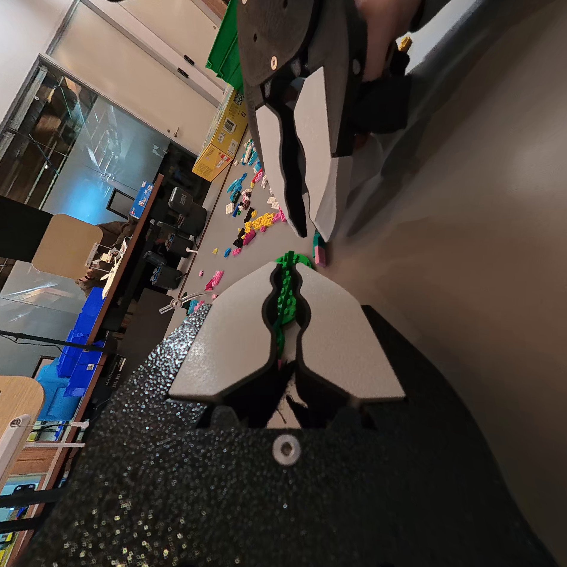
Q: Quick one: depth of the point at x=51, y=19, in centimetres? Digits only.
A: 281.8
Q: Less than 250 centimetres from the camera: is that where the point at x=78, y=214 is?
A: No
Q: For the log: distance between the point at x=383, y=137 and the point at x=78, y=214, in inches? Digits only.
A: 162.2
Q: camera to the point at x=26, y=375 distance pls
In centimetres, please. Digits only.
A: 291.2
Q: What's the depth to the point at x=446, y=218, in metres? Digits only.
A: 0.120
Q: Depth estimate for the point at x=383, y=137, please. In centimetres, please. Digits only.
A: 17.8
